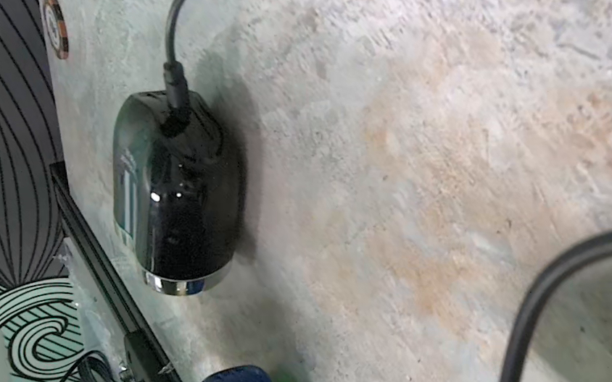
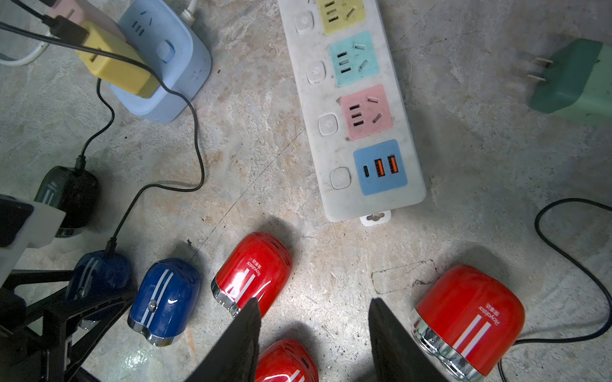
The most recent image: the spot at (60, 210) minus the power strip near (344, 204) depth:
6.2 cm
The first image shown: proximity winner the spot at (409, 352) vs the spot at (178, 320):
The spot at (409, 352)
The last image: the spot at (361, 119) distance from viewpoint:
17.0 cm
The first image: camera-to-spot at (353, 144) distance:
13.4 cm
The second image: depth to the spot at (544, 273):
16.9 cm
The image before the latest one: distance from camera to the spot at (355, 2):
12.1 cm
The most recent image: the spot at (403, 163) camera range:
16.3 cm
